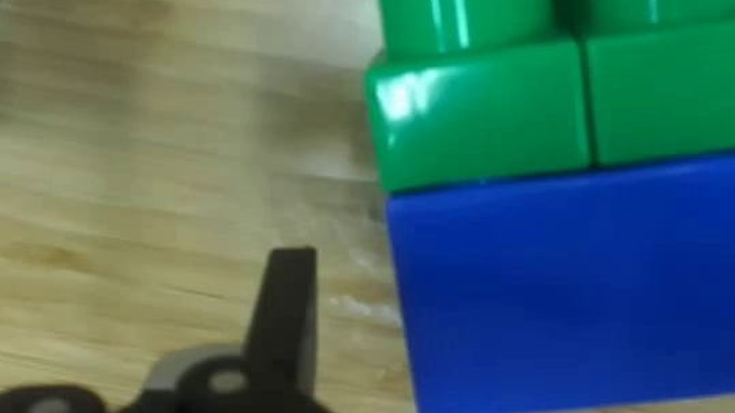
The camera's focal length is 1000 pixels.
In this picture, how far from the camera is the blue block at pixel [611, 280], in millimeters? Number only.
155
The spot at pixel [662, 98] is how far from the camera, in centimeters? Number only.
14.7
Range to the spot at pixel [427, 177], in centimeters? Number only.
15.5
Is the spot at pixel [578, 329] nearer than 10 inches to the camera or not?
yes
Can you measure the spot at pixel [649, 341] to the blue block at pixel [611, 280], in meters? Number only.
0.012
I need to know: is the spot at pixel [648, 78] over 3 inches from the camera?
yes
